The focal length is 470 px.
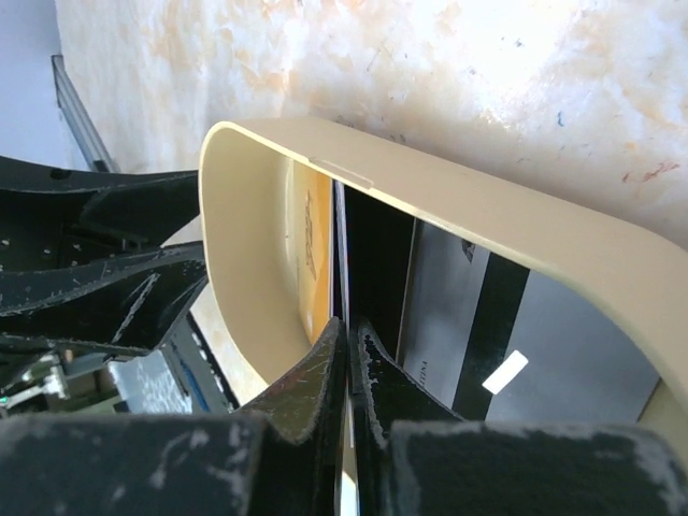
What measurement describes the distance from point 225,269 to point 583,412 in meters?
0.149

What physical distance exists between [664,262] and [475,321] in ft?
0.199

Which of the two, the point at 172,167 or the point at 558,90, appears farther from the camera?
the point at 172,167

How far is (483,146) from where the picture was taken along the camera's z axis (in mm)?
129

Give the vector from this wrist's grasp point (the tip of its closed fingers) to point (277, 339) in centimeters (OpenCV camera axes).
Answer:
(-3.1, 1.5, 6.0)

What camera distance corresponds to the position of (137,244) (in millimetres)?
268

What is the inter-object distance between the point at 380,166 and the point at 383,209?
2.4 cm

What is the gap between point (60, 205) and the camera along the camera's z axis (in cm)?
23.3

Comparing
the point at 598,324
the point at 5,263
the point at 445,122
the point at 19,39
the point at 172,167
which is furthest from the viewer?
the point at 19,39

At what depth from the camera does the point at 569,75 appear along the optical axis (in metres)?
0.106

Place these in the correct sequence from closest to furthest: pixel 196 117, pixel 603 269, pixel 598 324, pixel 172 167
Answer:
pixel 603 269
pixel 598 324
pixel 196 117
pixel 172 167

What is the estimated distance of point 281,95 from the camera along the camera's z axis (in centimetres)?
20.8

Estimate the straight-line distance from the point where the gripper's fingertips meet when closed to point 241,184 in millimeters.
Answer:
82

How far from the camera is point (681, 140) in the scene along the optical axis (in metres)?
0.091

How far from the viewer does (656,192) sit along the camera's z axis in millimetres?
97

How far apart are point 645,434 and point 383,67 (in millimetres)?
143

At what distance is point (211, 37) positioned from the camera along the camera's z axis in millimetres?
250

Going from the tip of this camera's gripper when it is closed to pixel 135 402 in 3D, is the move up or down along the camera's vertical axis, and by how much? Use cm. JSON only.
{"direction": "down", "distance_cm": 21.2}

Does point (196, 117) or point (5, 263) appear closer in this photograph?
point (5, 263)

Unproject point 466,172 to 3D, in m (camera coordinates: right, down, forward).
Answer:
(0.032, -0.022, 0.120)

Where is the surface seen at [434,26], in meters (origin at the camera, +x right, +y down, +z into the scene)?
(0.026, -0.067, 0.133)

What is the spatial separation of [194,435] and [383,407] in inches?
1.94

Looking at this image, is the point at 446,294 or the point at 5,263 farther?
the point at 5,263

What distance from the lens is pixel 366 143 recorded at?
14.1 centimetres

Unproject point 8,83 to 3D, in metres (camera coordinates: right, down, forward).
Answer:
(-0.450, -0.234, 0.636)

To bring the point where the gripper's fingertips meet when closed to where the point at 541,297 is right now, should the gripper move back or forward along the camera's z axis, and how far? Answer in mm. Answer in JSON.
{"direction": "back", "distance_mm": 30}

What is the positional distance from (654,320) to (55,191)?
0.246m
